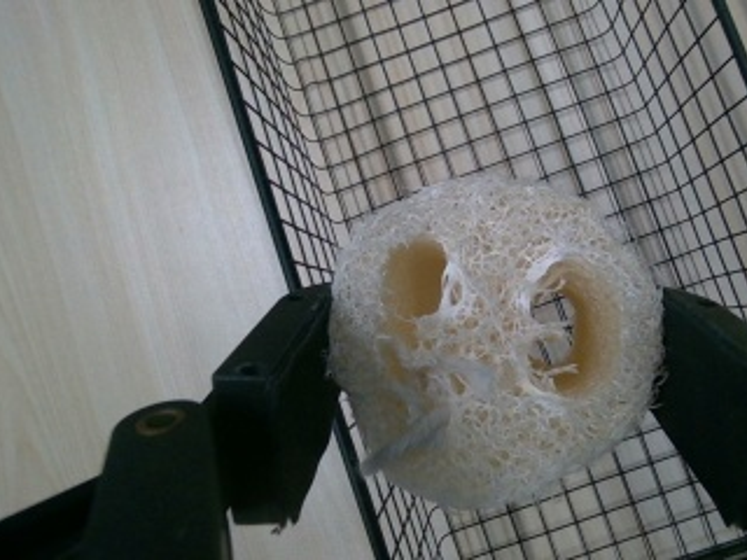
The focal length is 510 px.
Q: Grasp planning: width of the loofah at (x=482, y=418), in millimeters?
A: Approximately 56 millimeters.
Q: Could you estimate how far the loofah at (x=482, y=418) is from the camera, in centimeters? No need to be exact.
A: Approximately 8 centimeters.
